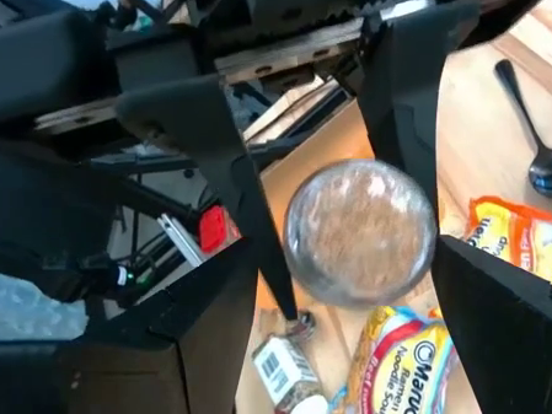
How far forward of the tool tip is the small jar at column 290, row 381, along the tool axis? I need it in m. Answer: 0.23 metres
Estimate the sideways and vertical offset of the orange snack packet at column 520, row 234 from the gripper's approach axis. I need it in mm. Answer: 165 millimetres right, 100 millimetres down
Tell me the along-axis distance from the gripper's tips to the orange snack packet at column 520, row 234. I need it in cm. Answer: 21 centimetres
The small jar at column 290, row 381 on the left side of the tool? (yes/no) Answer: yes
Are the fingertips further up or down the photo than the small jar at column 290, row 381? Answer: up
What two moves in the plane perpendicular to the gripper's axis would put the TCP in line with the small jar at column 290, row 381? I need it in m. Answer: 0.04 metres left, 0.29 metres down
